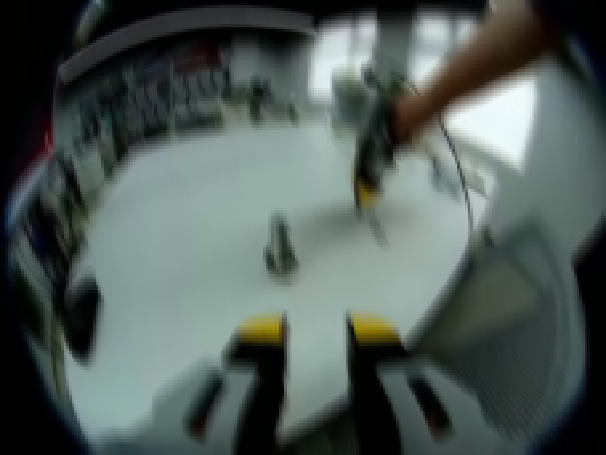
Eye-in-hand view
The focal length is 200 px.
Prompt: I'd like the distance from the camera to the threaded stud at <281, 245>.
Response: 19.7 cm.

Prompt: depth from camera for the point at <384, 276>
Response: 23.7 cm.

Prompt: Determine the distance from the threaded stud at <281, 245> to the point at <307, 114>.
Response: 327.1 cm.

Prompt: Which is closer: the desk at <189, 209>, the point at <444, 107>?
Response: The point at <444, 107>.

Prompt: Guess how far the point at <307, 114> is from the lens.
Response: 286.0 cm.

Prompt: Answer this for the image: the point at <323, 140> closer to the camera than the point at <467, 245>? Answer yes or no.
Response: No.

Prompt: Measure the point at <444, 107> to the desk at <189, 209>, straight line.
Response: 42.7 cm.

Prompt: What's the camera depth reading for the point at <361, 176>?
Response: 30.7 cm.

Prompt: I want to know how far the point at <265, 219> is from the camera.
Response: 30.5 cm.

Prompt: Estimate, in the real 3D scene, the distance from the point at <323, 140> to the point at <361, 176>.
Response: 52.9 cm.

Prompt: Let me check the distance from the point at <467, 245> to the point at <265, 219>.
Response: 37.4 cm.

